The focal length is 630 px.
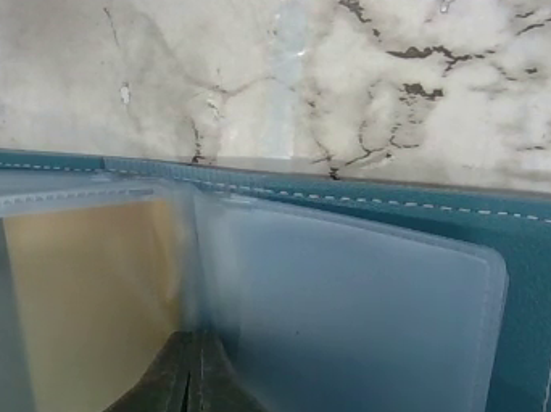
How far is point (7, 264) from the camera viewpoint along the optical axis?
0.422ft

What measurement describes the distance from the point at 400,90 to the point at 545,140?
0.026 m

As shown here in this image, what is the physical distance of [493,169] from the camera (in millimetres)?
117

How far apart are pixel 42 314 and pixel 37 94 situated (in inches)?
2.10

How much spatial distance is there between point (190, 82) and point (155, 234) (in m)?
0.033

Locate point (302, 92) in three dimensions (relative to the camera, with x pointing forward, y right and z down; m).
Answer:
(0.126, 0.005, -0.022)

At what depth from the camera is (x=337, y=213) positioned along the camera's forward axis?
121 millimetres

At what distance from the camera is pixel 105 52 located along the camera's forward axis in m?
0.140

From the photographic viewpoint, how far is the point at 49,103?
0.149m

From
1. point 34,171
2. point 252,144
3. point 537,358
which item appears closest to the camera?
point 537,358

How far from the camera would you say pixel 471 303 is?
104 millimetres

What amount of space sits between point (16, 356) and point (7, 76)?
0.222 ft

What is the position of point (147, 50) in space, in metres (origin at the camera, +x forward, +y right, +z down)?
(0.136, -0.027, -0.033)

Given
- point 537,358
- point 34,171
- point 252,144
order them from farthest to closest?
point 34,171 > point 252,144 > point 537,358

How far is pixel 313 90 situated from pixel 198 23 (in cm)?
2.7

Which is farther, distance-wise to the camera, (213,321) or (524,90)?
(213,321)

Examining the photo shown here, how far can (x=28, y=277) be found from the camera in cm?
13.0

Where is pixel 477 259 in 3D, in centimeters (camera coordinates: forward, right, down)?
(10.3, 3.2, 0.9)

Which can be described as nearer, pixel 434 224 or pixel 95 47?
pixel 434 224

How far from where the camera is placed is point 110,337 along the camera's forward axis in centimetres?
13.9

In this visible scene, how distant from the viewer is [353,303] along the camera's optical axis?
0.116 m

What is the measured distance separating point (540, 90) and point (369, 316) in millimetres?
47
